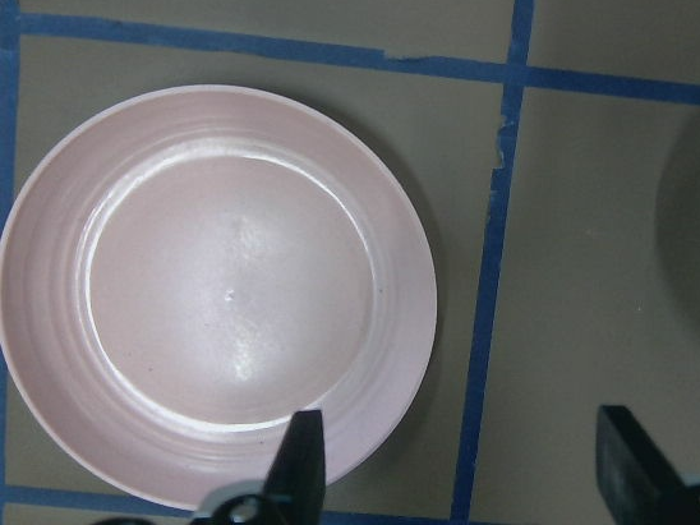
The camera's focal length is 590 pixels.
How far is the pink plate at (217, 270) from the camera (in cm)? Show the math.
Real size ~ 19.3 cm
Opposite edges: (176, 89), (250, 478)
Size in pixels = sqrt((250 - 176)**2 + (478 - 89)**2) = 396 px
Distance from the camera = focal length * real size / size in pixels = 590 * 19.3 / 396 = 28.8 cm
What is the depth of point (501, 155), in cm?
29.5
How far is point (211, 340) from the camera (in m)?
0.298
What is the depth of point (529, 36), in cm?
28.8
